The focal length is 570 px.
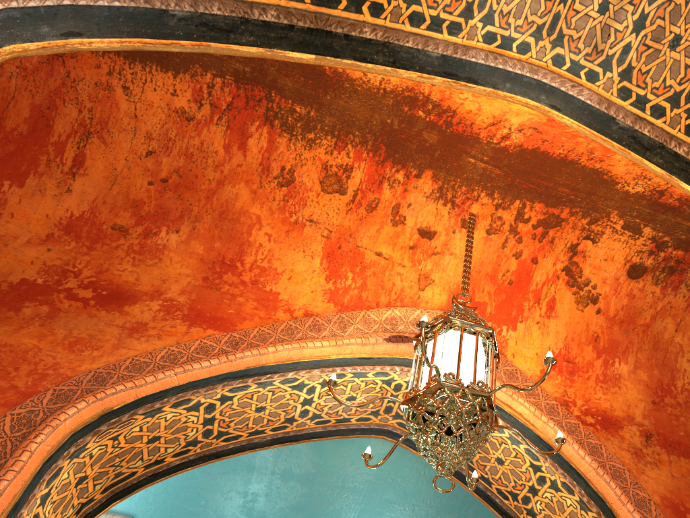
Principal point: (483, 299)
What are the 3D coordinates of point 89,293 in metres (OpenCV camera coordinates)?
(-2.56, -0.05, 3.73)

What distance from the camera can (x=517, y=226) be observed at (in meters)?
4.60

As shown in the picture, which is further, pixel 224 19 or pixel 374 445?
pixel 374 445

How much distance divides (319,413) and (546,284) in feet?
6.87

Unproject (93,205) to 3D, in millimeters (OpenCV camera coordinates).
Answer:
(-2739, -663, 4020)

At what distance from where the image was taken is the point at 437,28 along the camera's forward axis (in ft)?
8.85

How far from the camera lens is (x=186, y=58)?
380cm

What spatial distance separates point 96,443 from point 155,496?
9.86 feet

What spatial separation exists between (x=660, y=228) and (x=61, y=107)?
176 inches

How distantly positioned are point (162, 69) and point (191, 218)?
1011 millimetres

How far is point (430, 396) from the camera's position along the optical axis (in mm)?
2722

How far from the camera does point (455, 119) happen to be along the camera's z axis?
3876mm

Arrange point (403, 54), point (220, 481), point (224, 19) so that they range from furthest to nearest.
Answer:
point (220, 481) > point (403, 54) > point (224, 19)

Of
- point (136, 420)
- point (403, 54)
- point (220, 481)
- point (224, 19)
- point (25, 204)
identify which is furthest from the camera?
point (220, 481)

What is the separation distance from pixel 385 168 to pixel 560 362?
2.09m

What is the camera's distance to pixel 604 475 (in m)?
4.04

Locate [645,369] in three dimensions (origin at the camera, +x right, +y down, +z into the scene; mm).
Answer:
(1390, 594, 4893)

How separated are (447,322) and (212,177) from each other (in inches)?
93.2

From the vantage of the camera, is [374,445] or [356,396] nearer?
[356,396]

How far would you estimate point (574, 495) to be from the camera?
4265 mm

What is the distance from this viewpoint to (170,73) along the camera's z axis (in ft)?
12.8

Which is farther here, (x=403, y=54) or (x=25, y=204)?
(x=25, y=204)

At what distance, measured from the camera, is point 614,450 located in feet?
14.3
